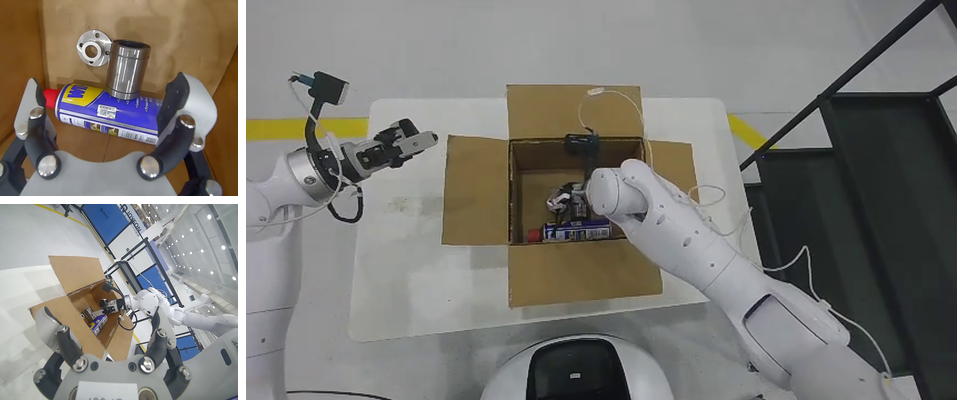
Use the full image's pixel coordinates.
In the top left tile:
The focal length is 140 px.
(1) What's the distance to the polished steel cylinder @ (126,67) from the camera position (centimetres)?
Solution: I'd say 16.1 cm.
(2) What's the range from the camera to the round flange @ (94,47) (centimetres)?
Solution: It's about 19.6 cm away.
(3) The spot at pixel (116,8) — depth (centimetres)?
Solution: Looks like 16.3 cm.
